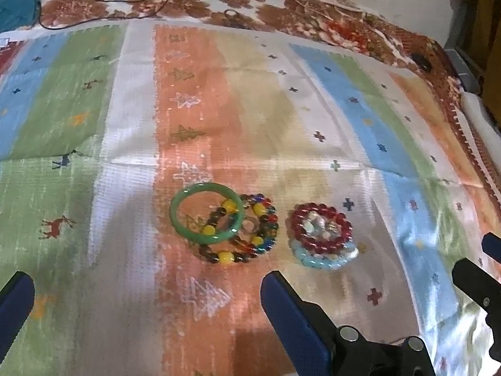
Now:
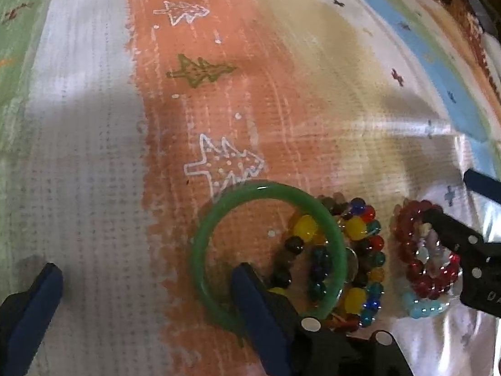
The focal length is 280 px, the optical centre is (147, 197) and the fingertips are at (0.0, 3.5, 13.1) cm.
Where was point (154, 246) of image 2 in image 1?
[155, 203]
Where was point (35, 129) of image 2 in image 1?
[106, 150]
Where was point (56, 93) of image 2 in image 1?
[117, 136]
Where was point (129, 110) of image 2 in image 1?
[151, 148]
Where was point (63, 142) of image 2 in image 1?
[119, 157]
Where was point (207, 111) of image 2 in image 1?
[187, 152]
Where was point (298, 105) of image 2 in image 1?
[235, 151]
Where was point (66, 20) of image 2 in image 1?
[122, 98]
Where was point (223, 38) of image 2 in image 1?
[204, 117]
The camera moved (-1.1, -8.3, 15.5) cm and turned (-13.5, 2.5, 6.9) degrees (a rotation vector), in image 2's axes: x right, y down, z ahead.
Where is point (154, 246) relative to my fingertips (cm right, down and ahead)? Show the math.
In image 1: (155, 203)
Lens distortion: small
With the camera's turn undone = (155, 203) rotated by (13.5, -2.5, -6.9) degrees = (139, 136)
Shift in y = 136 - 246 = -110 px
Pixels from centre = 136 - 197 = -61 px
Depth = (focal length × move down - pixels from centre × move ahead) / shift = (280 × (-8.3) - (-61) × 15.5) / (-110) = (-2324 - (-945.5)) / (-110) = -1378.5 / (-110) = 12.5 cm
Right of the camera = (x - centre x) × depth / focal length = (154 - 147) × 12.5 / 280 = 0.3 cm
Down from the camera = (y - centre y) × depth / focal length = (246 - 197) × 12.5 / 280 = 2.2 cm
From the fingertips = (right, down, depth) - fingertips = (0.3, 2.2, 12.5) - (0.0, 3.5, 13.1) = (0.3, -1.3, -0.6) cm
Between the fingers? maybe
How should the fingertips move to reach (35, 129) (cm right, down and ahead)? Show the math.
In image 1: (106, 150)
Lens distortion: too large to triangulate
Estimated depth ≈ 13.8 cm
Right of the camera ≈ -6.0 cm
Down from the camera ≈ -3.6 cm
From the fingertips = (right, down, depth) - fingertips = (-6.0, -3.6, 13.8) - (0.0, 3.5, 13.1) = (-6.0, -7.1, 0.7) cm
Between the fingers? no
